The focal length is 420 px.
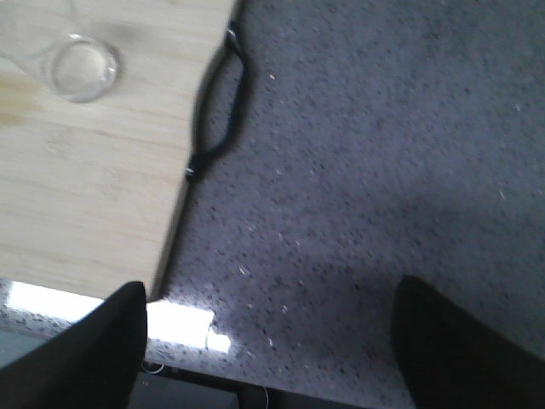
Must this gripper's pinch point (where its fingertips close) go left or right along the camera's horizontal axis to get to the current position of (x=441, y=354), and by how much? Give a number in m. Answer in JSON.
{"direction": "right", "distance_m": 0.034}

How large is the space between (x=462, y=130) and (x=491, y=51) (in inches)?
2.40

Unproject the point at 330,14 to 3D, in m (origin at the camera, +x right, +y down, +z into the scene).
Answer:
(0.039, -0.127, 0.294)

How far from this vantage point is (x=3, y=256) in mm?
249

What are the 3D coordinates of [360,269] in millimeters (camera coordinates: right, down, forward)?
(52, 45, 256)

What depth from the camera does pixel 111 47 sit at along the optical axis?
0.909 feet

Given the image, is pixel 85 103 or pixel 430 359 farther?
pixel 85 103

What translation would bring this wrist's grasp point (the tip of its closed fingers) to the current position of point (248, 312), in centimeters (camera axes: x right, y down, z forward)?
(-1.7, 3.9, 13.5)

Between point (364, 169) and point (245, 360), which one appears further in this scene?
point (364, 169)

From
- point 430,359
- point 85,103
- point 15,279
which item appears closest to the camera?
point 430,359

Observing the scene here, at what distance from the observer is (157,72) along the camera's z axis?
0.272 metres

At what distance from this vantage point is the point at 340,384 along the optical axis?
0.796 feet

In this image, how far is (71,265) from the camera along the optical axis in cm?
24.6

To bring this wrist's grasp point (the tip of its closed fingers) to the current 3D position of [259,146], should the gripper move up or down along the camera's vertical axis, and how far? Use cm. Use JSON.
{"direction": "up", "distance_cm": 6.4}

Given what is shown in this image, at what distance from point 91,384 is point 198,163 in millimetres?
190

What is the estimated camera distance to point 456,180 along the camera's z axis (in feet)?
0.871

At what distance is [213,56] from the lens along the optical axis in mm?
273

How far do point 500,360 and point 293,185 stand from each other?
0.654ft

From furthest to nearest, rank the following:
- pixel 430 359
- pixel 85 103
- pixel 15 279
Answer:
pixel 85 103 > pixel 15 279 > pixel 430 359

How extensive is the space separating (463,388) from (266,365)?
18.3 centimetres

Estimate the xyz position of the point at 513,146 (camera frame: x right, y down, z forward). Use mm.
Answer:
(152, -32, 269)

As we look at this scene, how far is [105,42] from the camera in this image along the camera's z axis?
0.912 ft

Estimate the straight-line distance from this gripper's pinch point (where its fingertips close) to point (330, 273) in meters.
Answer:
0.143

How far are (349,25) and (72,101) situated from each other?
192 millimetres

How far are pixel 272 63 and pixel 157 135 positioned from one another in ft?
0.306

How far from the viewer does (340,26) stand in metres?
0.292
